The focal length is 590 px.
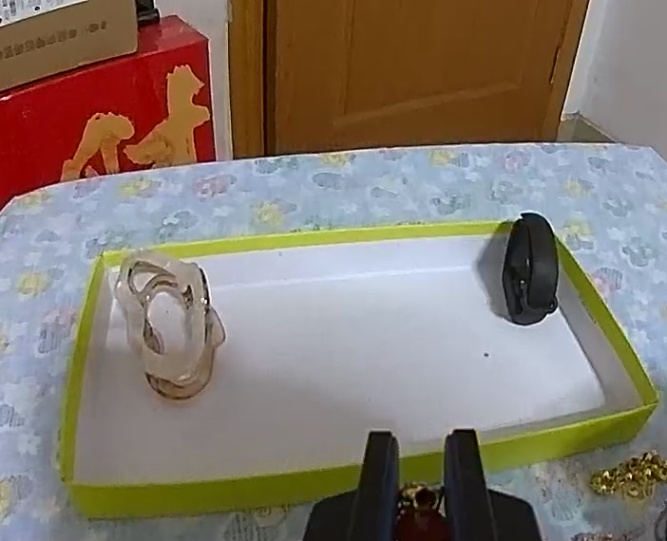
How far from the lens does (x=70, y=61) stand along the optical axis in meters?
0.684

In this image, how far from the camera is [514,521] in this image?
8.6cm

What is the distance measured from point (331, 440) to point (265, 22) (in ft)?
2.823

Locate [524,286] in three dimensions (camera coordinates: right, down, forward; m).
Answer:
(0.105, 0.008, 0.311)

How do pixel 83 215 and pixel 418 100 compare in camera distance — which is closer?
pixel 83 215

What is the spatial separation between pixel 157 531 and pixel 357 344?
146mm

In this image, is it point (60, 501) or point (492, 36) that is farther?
point (492, 36)

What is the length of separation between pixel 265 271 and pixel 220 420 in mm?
101

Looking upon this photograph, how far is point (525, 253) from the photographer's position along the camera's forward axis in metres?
0.311

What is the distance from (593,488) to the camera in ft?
0.806

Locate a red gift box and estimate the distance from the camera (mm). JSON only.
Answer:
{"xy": [84, 118], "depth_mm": 731}

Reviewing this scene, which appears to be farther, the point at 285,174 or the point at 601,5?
the point at 601,5

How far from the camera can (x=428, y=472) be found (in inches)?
9.66

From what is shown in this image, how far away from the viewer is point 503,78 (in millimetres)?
1305

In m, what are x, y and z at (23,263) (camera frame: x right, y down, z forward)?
(-0.217, -0.007, 0.365)

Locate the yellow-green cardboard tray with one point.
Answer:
[344, 477]

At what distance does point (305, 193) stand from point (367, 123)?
2.611 feet

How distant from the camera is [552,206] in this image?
1.400ft

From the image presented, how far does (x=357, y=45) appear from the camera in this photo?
3.431 ft
